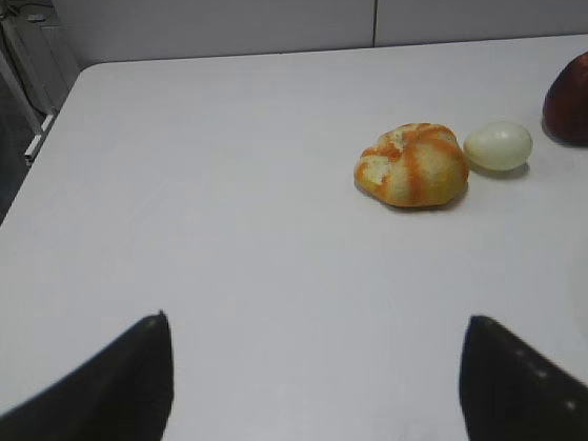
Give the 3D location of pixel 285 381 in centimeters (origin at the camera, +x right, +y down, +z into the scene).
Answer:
(-0.6, 10.7, 34.5)

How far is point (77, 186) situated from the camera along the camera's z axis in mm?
517

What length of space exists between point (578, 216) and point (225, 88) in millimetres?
413

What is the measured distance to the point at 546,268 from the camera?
39.7 cm

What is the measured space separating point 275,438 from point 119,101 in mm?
464

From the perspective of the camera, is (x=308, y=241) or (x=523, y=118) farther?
(x=523, y=118)

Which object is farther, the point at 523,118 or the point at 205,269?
the point at 523,118

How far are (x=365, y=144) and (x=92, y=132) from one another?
0.306 m

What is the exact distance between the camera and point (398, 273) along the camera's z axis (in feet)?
1.330

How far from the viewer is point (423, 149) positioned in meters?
0.434

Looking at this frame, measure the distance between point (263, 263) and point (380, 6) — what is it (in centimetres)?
40.1

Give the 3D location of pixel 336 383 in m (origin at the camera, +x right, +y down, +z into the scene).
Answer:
(0.028, 0.107, 0.341)

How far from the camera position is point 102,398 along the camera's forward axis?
0.086 metres

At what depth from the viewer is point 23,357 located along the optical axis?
37.5 cm

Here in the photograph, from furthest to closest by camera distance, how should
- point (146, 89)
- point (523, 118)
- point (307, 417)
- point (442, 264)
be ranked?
1. point (146, 89)
2. point (523, 118)
3. point (442, 264)
4. point (307, 417)

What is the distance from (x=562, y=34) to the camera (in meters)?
0.668

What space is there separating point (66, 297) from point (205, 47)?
41.7 centimetres

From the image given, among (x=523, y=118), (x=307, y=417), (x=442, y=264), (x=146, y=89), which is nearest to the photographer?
(x=307, y=417)

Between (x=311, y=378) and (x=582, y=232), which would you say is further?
(x=582, y=232)

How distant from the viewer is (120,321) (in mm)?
390

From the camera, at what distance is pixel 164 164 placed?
1.750ft

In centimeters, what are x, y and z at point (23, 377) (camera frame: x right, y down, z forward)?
(-18.6, 10.8, 36.4)

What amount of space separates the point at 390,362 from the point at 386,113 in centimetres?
31.6
